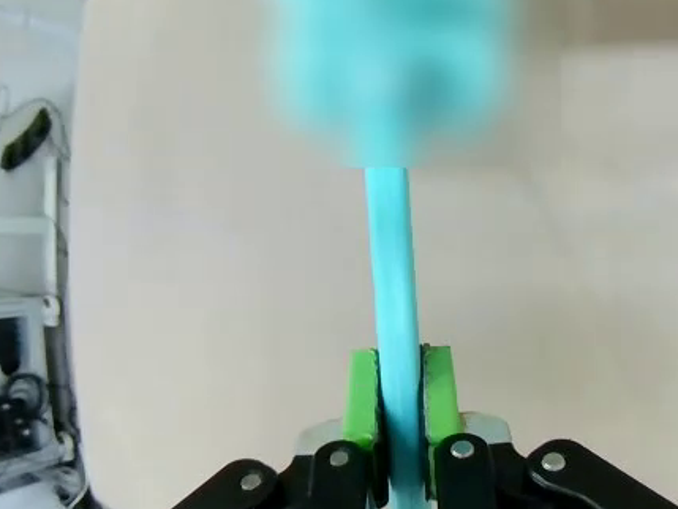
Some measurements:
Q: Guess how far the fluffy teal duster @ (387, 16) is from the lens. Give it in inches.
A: Around 4.8 inches.
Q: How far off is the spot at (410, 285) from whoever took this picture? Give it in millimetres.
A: 132 millimetres.
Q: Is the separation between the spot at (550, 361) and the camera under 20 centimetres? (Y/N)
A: N.
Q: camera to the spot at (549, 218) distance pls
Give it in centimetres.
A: Estimated at 34.1 centimetres.
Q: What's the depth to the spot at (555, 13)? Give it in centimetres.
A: About 33.2 centimetres from the camera.
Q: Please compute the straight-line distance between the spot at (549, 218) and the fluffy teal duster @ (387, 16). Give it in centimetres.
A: Around 25.1 centimetres.
